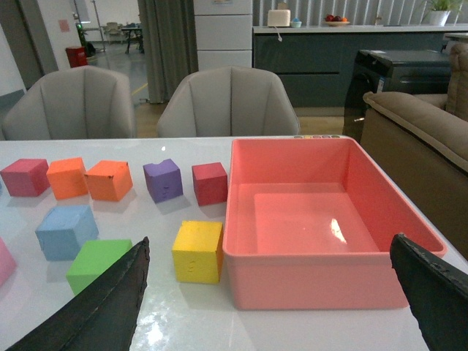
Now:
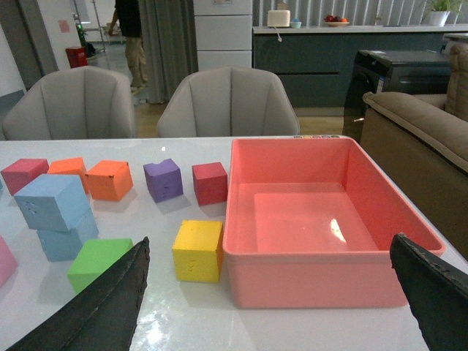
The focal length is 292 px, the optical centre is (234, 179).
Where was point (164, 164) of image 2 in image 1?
[164, 164]
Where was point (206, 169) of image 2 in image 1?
[206, 169]
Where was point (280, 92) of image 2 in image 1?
[280, 92]
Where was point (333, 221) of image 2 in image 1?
[334, 221]
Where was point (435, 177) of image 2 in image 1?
[435, 177]
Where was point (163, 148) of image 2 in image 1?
[163, 148]
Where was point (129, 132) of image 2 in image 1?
[128, 132]
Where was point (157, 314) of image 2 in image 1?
[157, 315]
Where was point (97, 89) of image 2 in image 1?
[97, 89]
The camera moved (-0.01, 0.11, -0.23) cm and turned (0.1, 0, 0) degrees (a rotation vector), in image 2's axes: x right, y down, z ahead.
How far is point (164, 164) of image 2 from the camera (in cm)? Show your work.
In image 1: (164, 164)
Lens distortion: small
With the camera's turn undone = (164, 164) rotated by (-0.1, 0, 0) degrees = (164, 165)
Disparity in y = 165 - 164 = 1 px, too small to triangulate
Depth by eye ~ 59.1 cm
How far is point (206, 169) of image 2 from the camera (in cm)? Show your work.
In image 1: (206, 169)
Lens distortion: small
With the camera's turn undone = (206, 169) rotated by (-0.1, 0, 0) degrees = (206, 170)
Disparity in y = 170 - 169 = 1 px, too small to triangulate
Depth by eye ~ 57.1 cm
